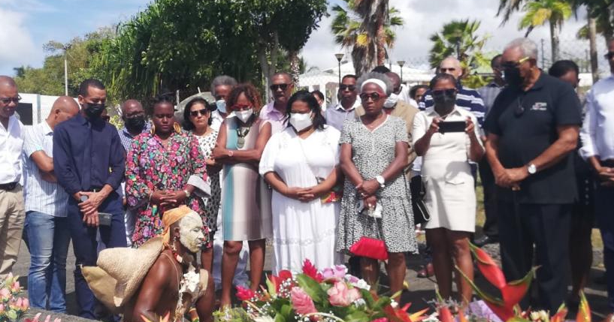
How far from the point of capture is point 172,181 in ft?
16.2

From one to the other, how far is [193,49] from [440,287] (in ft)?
57.5

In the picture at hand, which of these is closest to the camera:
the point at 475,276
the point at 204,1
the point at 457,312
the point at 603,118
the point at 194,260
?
the point at 457,312

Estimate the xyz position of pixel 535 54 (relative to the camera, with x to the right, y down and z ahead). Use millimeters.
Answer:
(1542, -726, 4539)

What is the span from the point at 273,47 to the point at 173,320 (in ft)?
62.5

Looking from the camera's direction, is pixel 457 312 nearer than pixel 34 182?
Yes

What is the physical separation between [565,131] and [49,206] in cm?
389

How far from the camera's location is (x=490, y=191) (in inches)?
259

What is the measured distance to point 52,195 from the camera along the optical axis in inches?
204

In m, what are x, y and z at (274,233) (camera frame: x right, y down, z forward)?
(-0.25, 0.57, 5.09)

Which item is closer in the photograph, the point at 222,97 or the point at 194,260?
the point at 194,260

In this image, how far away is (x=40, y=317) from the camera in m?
2.96

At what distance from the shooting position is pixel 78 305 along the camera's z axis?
5.54 meters

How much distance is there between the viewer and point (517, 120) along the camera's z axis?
15.0ft

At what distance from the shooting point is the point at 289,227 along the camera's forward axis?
16.4ft

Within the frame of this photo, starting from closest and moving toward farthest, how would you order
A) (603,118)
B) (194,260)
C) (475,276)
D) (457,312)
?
(457,312), (194,260), (603,118), (475,276)

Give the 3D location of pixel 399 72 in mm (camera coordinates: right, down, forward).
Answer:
(3599, -3484, 25814)

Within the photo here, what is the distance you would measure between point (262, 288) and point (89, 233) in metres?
3.30

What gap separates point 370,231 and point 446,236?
61 cm

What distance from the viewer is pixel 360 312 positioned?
6.38 feet

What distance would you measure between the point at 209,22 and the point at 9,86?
16254 millimetres

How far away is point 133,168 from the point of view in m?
5.04

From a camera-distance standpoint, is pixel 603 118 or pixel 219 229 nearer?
pixel 603 118
